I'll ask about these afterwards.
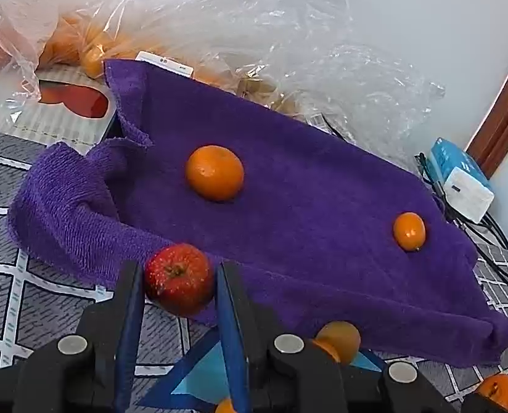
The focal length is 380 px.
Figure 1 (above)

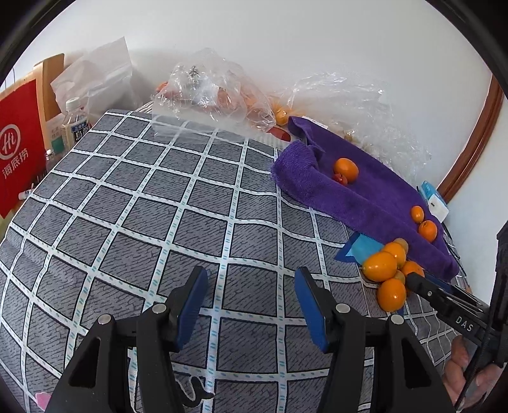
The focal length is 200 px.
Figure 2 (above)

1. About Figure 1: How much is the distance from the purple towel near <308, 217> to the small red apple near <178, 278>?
20.5 centimeters
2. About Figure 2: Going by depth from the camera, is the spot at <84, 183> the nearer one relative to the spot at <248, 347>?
no
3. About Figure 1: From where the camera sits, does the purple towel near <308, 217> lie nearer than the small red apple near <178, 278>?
no
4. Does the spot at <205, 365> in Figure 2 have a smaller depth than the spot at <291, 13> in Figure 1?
yes
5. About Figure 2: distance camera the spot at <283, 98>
34.1 centimeters
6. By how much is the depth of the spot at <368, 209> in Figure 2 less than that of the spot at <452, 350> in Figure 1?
6.1 centimeters
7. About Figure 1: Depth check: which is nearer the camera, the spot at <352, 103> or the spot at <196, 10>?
the spot at <196, 10>
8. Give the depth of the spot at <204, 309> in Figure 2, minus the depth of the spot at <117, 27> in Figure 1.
-21.5 centimeters
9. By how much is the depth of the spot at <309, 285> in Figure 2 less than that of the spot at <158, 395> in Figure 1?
5.9 centimeters
